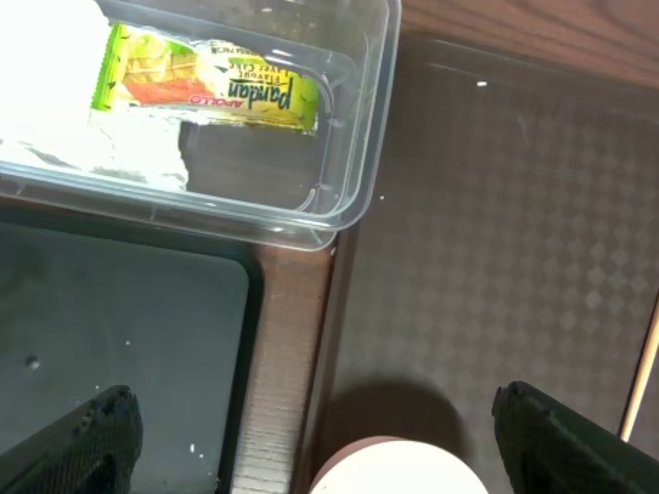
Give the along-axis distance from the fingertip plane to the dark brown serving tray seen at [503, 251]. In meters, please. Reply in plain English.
Depth-wise, along the approach, the dark brown serving tray seen at [503, 251] lies in front of the fingers by 0.23 meters.

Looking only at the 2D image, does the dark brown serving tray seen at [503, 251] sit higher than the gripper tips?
Yes.

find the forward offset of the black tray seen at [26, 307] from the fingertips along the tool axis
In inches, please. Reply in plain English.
For the fingertips to be even with the black tray seen at [26, 307], the arm must advance 7 inches.

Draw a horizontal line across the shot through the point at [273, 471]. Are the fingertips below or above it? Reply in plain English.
The fingertips appear above the point at [273, 471] in the shot.

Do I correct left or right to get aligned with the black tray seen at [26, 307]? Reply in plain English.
The black tray seen at [26, 307] is positioned to the gripper's left.

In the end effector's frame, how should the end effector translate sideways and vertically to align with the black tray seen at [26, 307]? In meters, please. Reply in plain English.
The sideways and vertical offset from the gripper's axis to the black tray seen at [26, 307] is 0.18 meters left and 0.09 meters down.

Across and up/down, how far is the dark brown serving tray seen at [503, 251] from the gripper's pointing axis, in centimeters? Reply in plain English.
Aligning the claw with the dark brown serving tray seen at [503, 251] in the gripper frame takes 14 centimeters right and 8 centimeters down.

